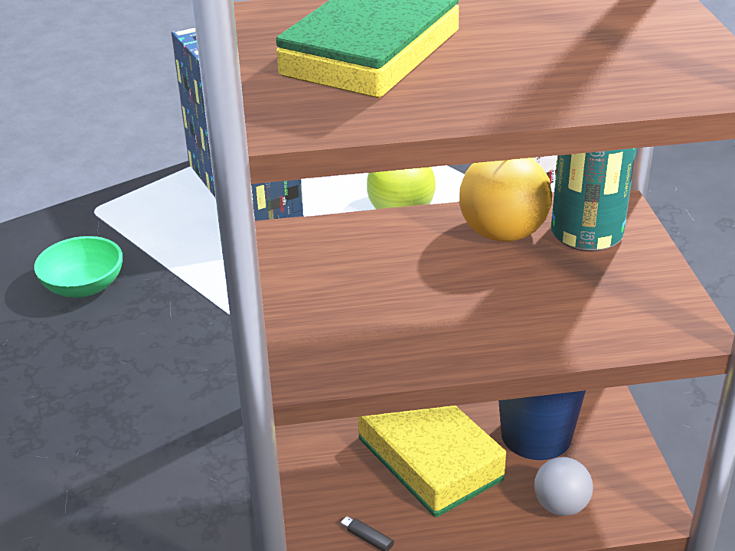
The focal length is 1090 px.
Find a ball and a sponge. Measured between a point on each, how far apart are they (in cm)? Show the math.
Ball: at (563, 486), depth ≈ 79.1 cm
Sponge: at (435, 454), depth ≈ 82.6 cm
Offset in the image plane ≈ 9.2 cm
Depth offset = 82.6 − 79.1 = 3.5 cm
Total distance = √(offset in the image plane² + depth offset²) = √(9.2² + 3.5²) = 9.8 cm
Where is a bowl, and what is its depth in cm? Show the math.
Position in the image: (79, 266)
Edge pixels: (34, 267), (120, 267)
Apparent size = 120 − 34 = 86 px
Physical size ≈ 8.7 cm
Distance from the camera = focal length × physical size ÷ apparent size = 1090 × 8.7 ÷ 86 = 110.3 cm
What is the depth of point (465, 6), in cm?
71.3
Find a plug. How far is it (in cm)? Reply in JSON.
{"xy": [367, 533], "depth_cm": 79.7}
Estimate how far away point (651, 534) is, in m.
0.800
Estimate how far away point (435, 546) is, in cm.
79.6
